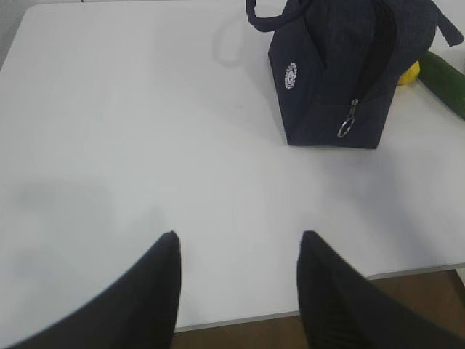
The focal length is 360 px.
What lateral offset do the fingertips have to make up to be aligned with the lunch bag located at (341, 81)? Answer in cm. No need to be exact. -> Right: 11 centimetres.
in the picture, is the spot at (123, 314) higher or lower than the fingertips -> Lower.
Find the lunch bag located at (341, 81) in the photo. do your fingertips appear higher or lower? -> Lower.
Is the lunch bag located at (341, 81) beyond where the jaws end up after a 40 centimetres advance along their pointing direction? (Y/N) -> N.
